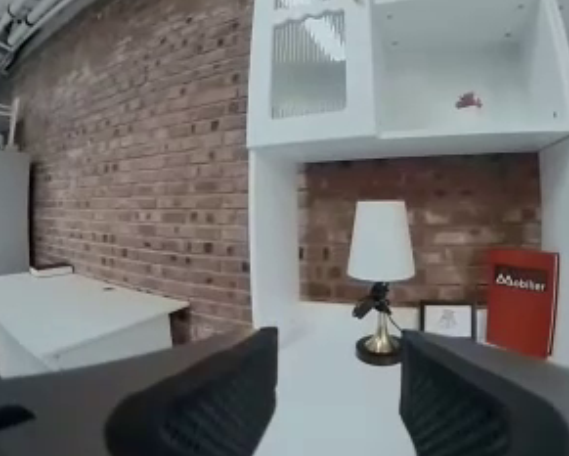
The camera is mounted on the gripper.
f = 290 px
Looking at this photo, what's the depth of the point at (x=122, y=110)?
1414 mm
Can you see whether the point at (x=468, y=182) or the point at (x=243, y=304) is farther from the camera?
The point at (x=243, y=304)
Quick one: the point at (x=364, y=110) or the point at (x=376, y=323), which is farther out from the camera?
The point at (x=376, y=323)
